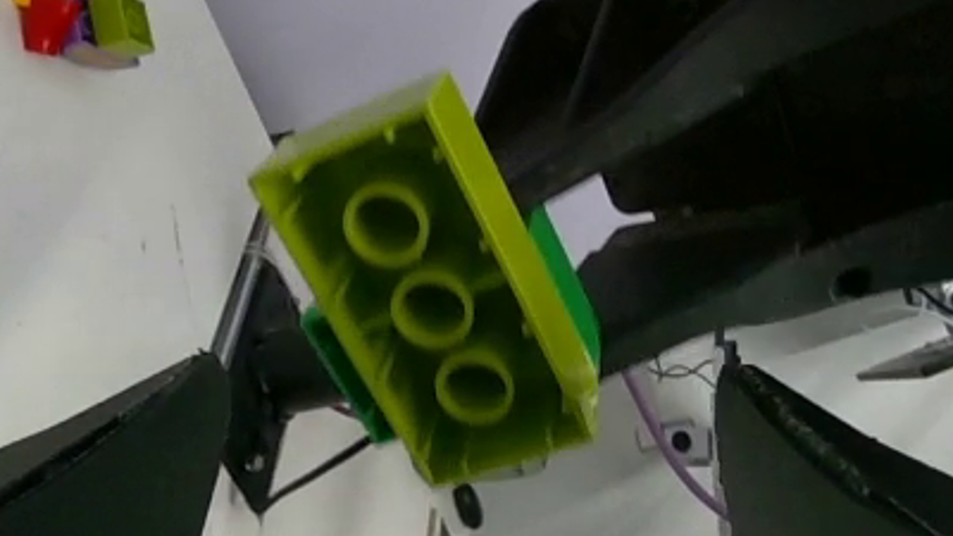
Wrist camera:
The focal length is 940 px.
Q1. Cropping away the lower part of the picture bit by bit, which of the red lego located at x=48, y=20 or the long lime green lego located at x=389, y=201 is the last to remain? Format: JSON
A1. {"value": "the red lego"}

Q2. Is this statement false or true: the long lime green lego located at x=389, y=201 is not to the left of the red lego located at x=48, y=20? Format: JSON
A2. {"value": "true"}

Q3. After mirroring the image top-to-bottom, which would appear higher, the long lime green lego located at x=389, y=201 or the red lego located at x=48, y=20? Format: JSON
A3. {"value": "the long lime green lego"}

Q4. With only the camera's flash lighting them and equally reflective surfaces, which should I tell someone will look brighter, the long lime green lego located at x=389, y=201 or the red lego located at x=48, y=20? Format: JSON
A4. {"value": "the long lime green lego"}

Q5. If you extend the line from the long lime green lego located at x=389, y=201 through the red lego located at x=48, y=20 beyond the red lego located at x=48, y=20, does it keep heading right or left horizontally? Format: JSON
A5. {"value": "left"}

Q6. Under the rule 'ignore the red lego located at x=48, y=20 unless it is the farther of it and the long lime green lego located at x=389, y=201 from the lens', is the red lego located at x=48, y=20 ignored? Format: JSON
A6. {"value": "no"}

